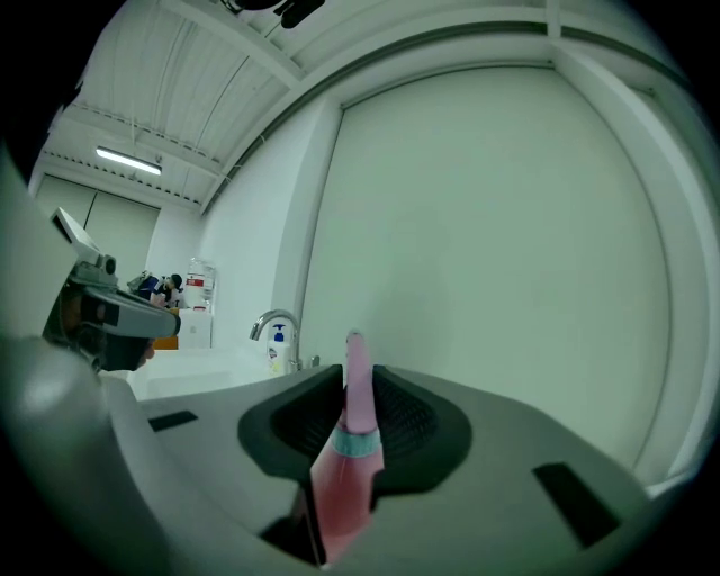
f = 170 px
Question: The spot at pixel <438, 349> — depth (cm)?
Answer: 44.8

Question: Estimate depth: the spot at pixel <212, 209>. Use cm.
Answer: 239.8

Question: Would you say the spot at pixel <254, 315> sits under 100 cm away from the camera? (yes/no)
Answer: Yes

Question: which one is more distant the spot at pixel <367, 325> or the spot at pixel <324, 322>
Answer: spot at pixel <324, 322>

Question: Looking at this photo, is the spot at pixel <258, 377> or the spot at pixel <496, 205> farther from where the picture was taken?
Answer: spot at pixel <258, 377>

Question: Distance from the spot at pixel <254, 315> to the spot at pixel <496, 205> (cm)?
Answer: 104.4

